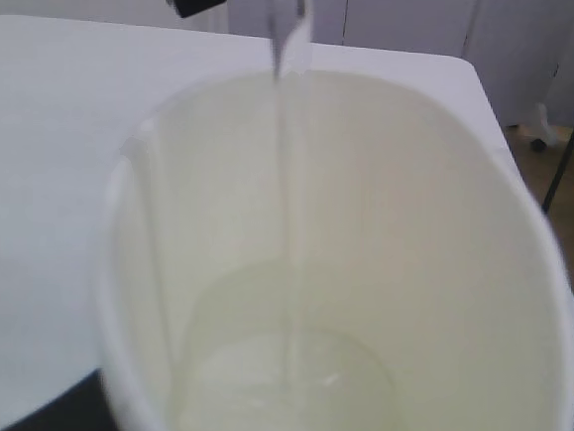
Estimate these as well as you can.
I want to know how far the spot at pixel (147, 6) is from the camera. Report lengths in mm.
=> The spot at pixel (147, 6) sits about 863 millimeters away.
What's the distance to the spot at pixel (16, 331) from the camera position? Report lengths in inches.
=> Close to 9.6 inches.
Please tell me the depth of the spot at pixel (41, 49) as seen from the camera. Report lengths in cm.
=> About 54.8 centimeters from the camera.
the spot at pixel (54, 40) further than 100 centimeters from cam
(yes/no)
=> no
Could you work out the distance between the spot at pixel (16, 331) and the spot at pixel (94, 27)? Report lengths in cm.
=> That's roughly 49.0 centimeters.
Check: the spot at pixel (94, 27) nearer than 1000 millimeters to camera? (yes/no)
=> yes
